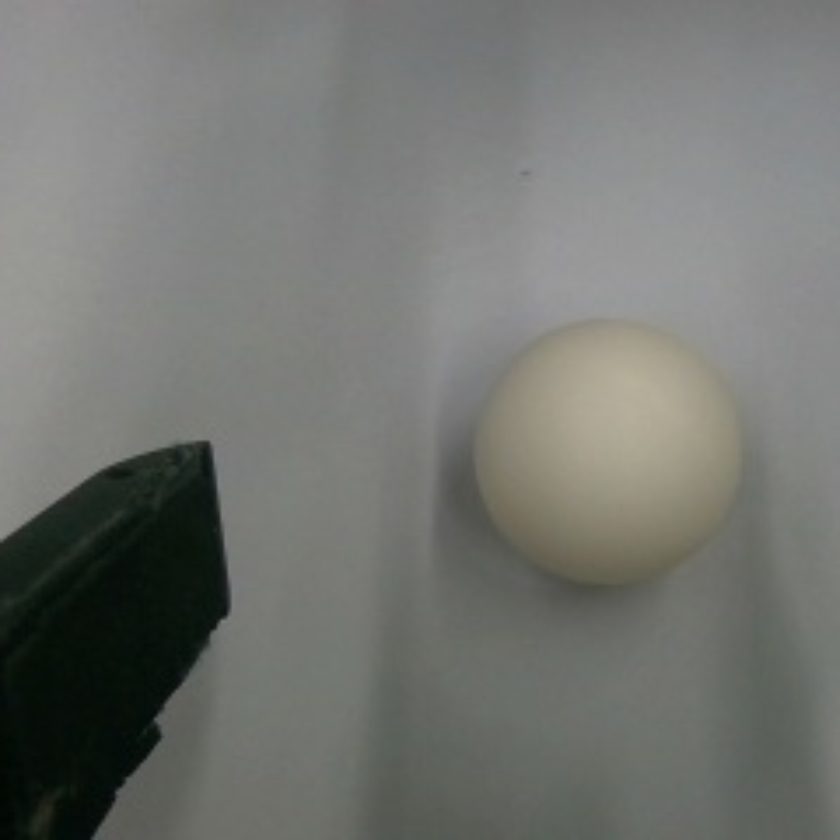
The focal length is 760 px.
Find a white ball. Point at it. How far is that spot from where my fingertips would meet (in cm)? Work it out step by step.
Where the fingertips would meet: at (594, 463), depth ≈ 11.2 cm
White ball: at (610, 428), depth ≈ 10.5 cm
Ahead = object depth - fingertip depth = 10.5 - 11.2 = -0.7 cm
Right of the fingertips ≈ 0.2 cm
Down from the fingertips ≈ -0.5 cm
Straight-line distance = sqrt(ahead^2 + right^2 + down^2) = sqrt((-0.7)^2 + 0.2^2 + (-0.5)^2) = 0.9 cm
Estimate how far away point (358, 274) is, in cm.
15.0
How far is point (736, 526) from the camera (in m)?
0.132
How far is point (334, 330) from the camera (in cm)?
14.6
